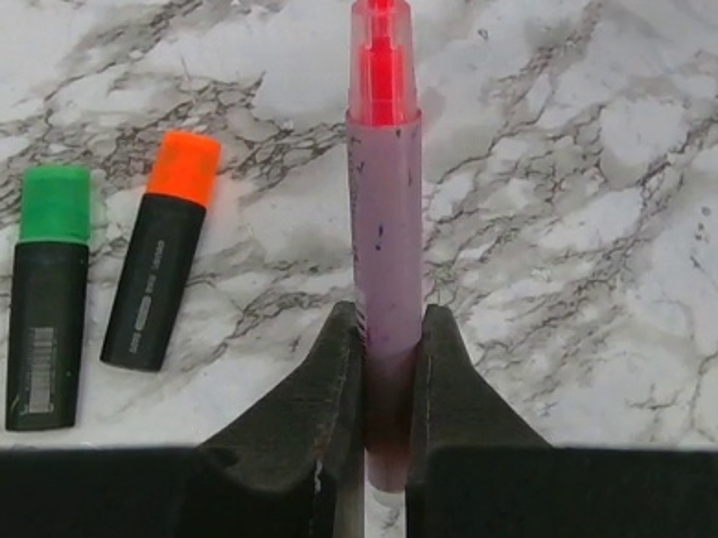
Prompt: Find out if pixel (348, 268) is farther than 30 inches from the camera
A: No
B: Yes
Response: A

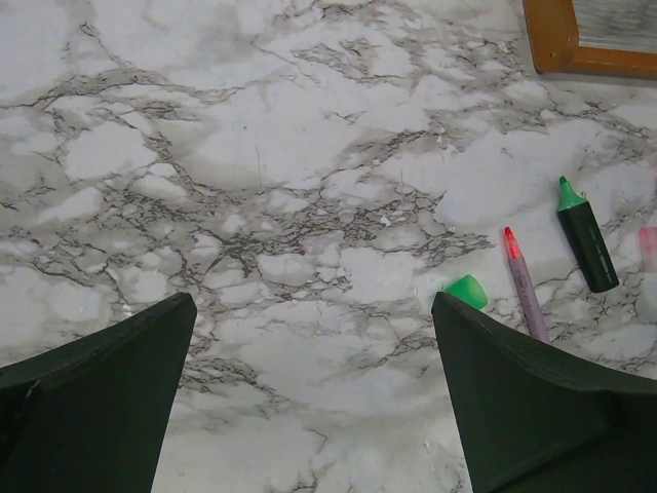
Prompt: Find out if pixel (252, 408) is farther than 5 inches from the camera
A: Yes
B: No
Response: A

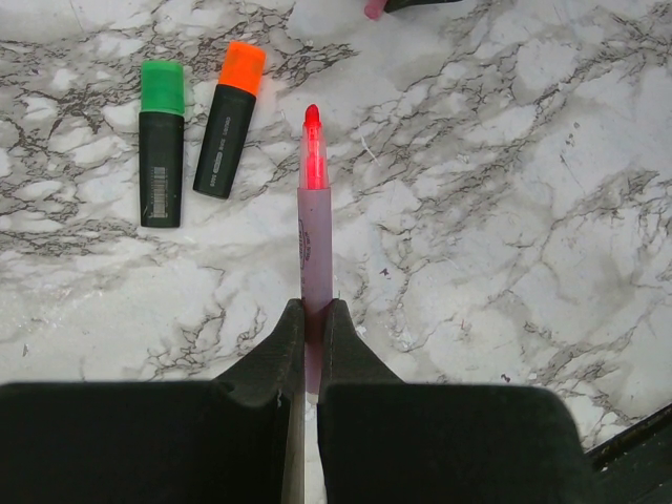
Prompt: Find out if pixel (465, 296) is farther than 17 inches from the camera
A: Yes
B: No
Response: B

